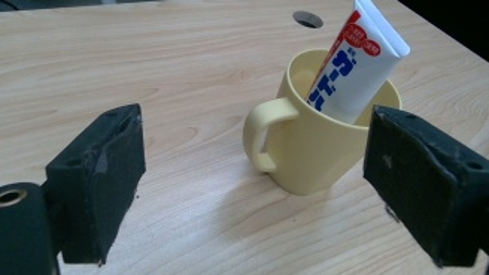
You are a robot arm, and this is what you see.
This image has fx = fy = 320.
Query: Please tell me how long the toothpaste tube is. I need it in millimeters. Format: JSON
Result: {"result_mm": 68}
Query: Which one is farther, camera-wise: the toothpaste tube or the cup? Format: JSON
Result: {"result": "cup"}
